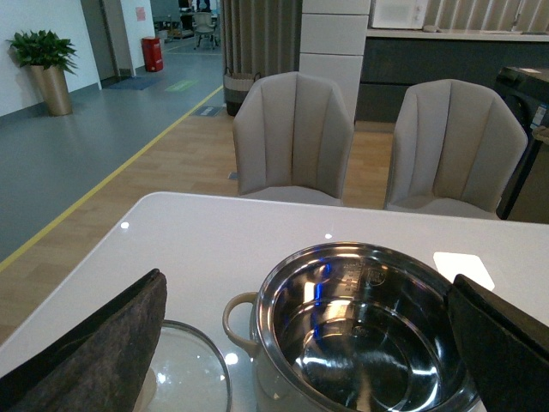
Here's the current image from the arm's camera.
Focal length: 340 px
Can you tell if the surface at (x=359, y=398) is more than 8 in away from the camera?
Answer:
Yes
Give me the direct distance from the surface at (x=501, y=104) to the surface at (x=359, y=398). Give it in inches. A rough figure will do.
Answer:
Approximately 52 in
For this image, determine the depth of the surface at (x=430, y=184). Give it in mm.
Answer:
Approximately 1436 mm
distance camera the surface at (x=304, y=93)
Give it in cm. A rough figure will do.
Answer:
Approximately 139 cm
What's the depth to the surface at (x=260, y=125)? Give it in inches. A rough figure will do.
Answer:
Approximately 55 in
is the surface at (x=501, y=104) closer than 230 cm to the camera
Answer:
Yes
